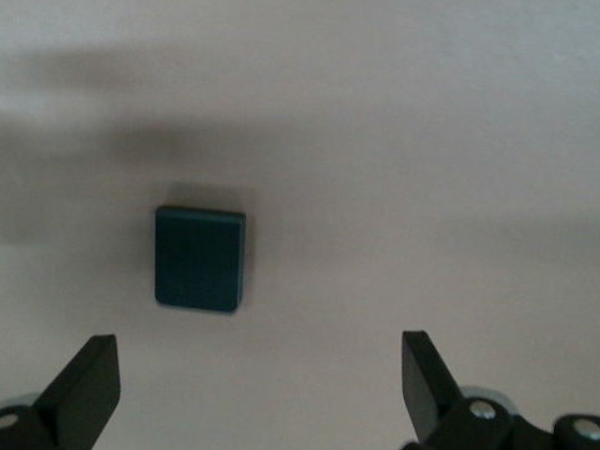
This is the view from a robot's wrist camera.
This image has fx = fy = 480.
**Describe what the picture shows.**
A dark teal, roughly square block sits on a plain pale surface, with two black gripper fingers at the bottom edge of the view.

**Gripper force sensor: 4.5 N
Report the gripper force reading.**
The gripper force reading is 4.5 N.

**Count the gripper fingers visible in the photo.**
Two gripper fingers are visible.

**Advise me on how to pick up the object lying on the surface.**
Center the open gripper over the dark teal block, line the fingers up with two opposite sides, and close gently.

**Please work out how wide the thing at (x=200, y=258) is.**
Something like 7.0 centimeters.

